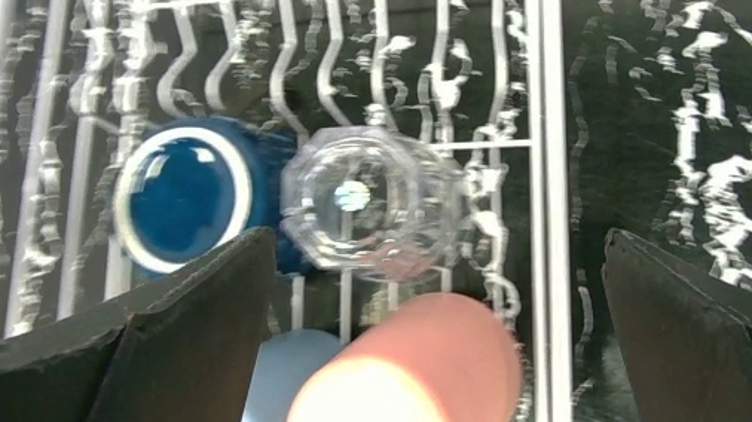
1. Dragging both straight at the camera, does the light blue cup at (292, 357) reach it after the salmon-pink cup at (400, 415)?
yes
2. Is it correct to say that the light blue cup at (292, 357) sits farther from the camera than the salmon-pink cup at (400, 415)?
yes
3. With the picture turned half a revolution, where would the gripper lie relative to the light blue cup at (292, 357), right or left?
left
